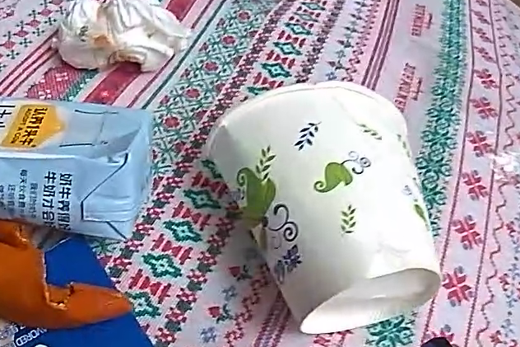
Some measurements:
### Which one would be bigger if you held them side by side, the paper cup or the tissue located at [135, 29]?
The paper cup.

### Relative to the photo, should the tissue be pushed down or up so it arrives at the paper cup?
Down.

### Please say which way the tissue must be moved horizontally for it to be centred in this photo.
Right.

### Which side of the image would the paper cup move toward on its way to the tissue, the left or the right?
Left.

